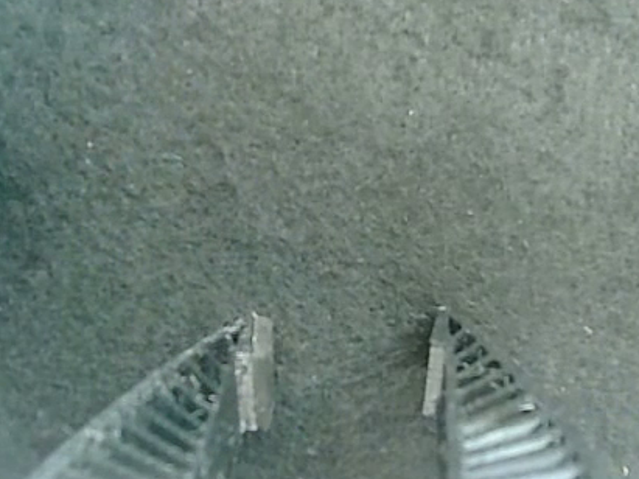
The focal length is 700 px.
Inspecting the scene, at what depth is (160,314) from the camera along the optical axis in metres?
0.130

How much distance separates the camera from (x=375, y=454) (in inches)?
5.12

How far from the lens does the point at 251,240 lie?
0.129 metres

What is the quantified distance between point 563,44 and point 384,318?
0.061 m

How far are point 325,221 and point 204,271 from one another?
24mm

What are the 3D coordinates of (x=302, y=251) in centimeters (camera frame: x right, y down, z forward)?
(-0.3, 0.2, 13.0)

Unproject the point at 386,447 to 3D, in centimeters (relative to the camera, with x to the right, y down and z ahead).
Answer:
(1.2, 3.8, 13.0)

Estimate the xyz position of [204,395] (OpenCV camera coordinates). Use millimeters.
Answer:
(-18, 25, 112)

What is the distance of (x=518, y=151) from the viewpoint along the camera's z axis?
0.132 m

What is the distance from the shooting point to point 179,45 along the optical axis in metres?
0.129

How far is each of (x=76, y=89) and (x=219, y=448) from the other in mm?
69

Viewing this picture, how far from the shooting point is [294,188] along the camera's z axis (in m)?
0.130

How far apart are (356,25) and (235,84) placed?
2.5 cm

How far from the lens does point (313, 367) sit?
129mm

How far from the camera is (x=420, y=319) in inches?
5.14

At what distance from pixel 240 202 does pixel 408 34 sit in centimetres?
4.4

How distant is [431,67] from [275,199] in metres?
0.038

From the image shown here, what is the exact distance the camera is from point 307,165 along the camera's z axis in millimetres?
130
